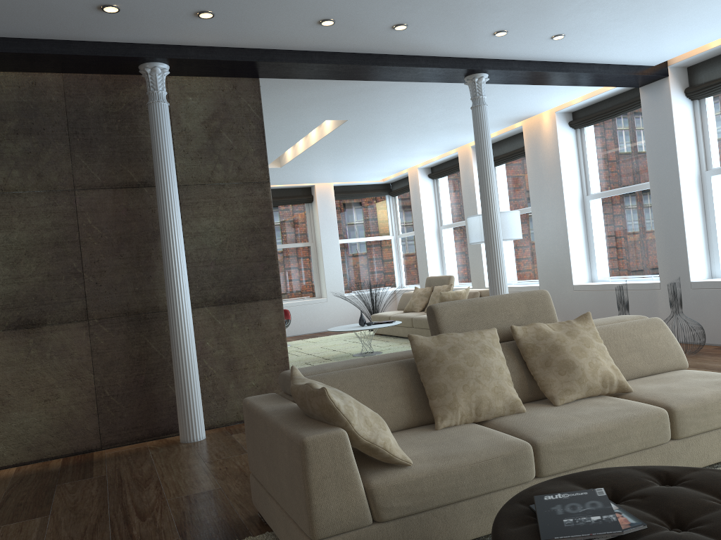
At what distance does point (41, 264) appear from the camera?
4666 millimetres

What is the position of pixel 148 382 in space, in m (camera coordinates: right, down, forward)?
(-1.67, 0.89, 4.92)

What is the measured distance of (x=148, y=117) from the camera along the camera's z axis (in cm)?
501

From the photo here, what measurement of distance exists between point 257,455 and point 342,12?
3107 millimetres

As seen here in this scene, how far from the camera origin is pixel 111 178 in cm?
488

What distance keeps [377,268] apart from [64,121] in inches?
363

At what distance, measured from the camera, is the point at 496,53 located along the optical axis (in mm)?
5675

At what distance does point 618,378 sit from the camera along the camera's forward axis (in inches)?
127

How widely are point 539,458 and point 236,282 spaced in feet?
10.6

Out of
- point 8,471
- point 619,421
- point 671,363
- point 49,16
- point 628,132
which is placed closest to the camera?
point 619,421

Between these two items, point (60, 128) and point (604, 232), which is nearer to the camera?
point (60, 128)

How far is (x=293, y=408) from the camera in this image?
9.04 feet

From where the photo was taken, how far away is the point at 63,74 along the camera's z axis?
188 inches

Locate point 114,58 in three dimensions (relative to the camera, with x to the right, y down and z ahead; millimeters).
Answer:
(-1799, -1547, 4565)

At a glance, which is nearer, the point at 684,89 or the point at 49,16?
the point at 49,16

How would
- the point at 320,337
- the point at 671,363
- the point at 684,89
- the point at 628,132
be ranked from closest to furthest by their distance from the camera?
1. the point at 671,363
2. the point at 684,89
3. the point at 628,132
4. the point at 320,337

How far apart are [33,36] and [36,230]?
137 centimetres

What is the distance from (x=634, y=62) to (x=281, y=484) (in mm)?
5807

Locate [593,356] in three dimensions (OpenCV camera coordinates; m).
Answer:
(1.21, 0.45, 3.25)

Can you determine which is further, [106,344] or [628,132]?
[628,132]

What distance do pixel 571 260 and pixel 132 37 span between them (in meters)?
6.10

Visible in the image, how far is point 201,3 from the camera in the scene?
13.3ft

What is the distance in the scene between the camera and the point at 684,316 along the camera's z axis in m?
6.81
